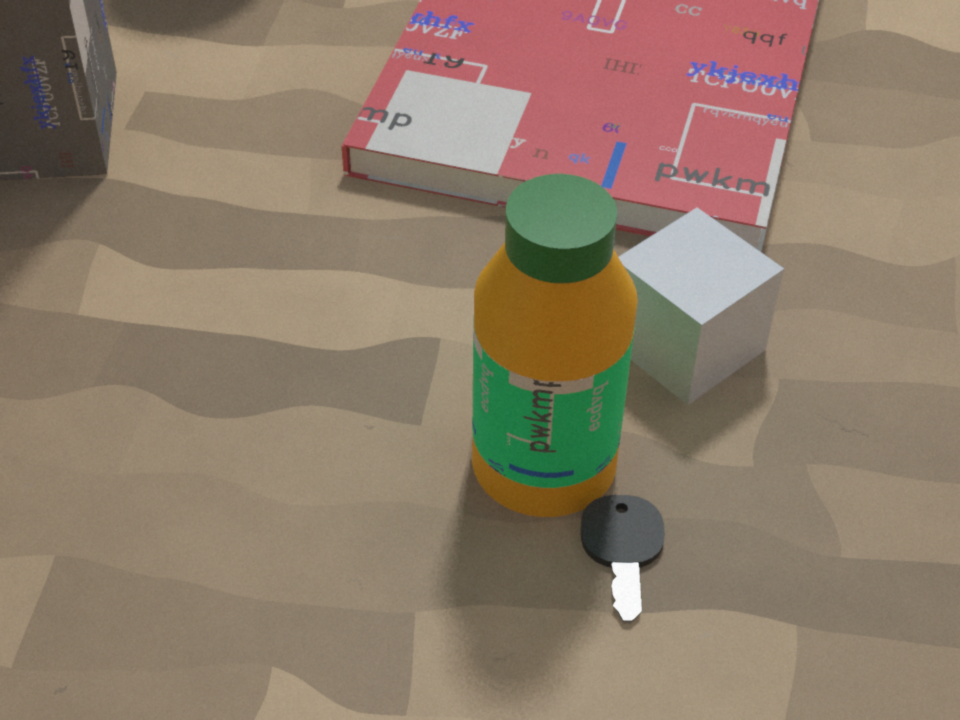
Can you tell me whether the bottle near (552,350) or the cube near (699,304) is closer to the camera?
bottle
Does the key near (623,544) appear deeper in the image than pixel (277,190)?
No
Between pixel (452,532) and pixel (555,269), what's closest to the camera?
pixel (555,269)
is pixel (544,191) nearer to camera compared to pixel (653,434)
Yes
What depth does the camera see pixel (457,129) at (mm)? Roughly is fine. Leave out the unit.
572
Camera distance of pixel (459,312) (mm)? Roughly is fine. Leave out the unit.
529
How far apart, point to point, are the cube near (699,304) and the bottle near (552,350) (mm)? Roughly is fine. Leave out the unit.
83
